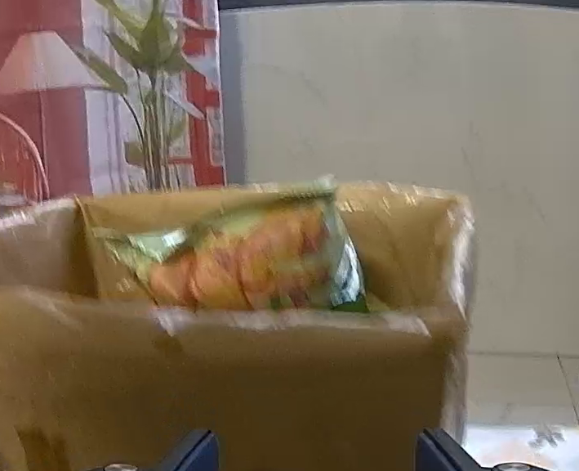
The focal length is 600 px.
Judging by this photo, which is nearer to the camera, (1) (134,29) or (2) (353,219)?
(2) (353,219)

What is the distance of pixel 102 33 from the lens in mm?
1233

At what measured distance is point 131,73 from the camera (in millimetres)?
1307

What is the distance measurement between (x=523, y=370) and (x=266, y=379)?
1.588 meters

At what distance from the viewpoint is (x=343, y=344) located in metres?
0.190

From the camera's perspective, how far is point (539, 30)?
4.764 ft

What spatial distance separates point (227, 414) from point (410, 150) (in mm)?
1481

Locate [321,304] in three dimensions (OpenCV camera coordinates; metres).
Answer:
(0.016, 0.034, 0.302)

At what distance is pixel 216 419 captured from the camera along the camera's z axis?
21.0 cm

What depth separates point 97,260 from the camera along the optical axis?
1.488 ft

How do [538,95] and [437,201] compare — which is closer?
[437,201]

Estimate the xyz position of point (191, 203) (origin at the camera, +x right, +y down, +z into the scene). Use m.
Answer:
(-0.068, -0.023, 0.421)

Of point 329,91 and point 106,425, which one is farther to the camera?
point 329,91

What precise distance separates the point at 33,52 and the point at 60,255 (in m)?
0.862

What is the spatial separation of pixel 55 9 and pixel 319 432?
3.900 feet

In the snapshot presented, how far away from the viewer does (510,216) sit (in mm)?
1587

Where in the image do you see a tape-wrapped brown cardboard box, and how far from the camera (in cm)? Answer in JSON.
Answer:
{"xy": [186, 403], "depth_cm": 21.1}

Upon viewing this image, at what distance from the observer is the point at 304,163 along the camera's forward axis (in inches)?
66.87
